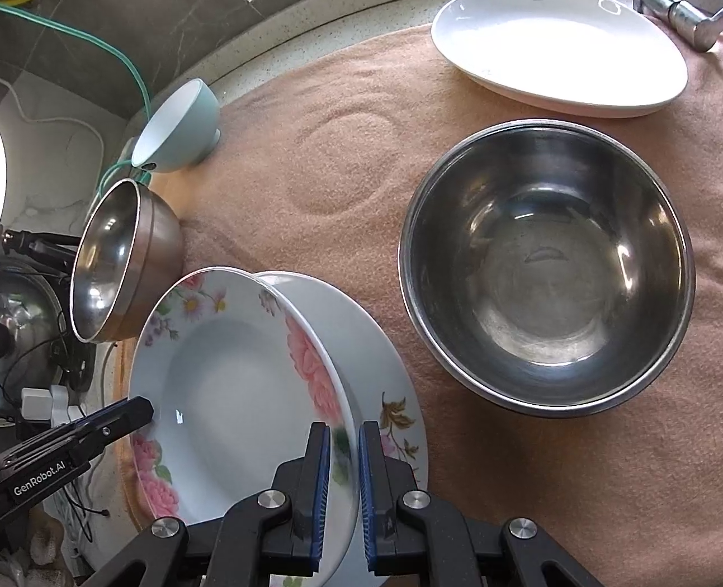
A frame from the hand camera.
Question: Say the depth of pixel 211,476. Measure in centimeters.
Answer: 17.7 centimetres.

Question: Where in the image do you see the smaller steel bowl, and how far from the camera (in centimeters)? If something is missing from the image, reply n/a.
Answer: 545,266, 13.7 centimetres

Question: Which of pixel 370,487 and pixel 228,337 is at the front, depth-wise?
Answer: Pixel 370,487.

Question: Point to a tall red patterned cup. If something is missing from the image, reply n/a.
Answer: n/a

